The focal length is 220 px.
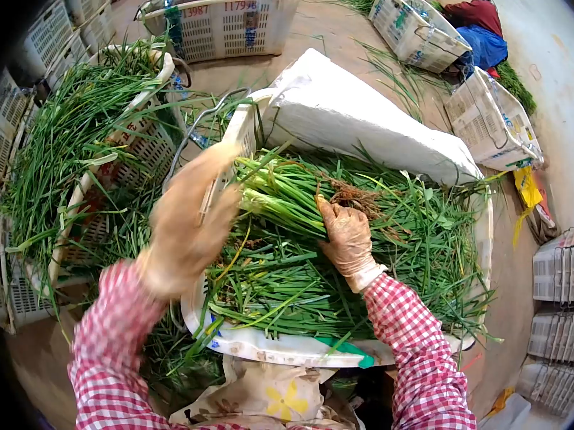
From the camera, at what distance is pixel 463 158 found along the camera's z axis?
0.420 meters

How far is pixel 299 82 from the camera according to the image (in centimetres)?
36.3

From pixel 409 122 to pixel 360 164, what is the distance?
0.555 ft

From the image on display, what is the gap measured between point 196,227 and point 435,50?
1.465 m

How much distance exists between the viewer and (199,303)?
314 millimetres

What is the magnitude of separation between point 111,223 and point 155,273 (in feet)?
1.676

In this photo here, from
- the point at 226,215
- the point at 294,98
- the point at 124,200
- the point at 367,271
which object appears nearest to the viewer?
the point at 226,215

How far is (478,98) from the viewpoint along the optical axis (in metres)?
0.653

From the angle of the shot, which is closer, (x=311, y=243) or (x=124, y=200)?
(x=311, y=243)

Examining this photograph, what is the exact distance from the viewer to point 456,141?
1.427ft

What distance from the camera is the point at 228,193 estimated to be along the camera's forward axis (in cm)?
19.4

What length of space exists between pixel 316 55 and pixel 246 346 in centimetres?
56.8

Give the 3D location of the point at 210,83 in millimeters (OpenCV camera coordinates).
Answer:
(-328, -541, 758)

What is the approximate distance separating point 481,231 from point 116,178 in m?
0.962

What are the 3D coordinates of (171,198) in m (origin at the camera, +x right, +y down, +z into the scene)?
(-0.097, -0.014, 0.167)

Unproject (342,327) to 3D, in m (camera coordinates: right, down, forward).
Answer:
(0.112, 0.236, 0.405)

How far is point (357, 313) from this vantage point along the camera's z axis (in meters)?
0.417

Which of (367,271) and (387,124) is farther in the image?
(387,124)

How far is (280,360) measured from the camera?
11.41 inches

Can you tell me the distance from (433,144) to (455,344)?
477mm

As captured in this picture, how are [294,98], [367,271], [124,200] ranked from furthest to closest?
[124,200]
[294,98]
[367,271]

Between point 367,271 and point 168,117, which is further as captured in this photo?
point 168,117

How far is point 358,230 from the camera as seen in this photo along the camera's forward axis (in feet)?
1.125
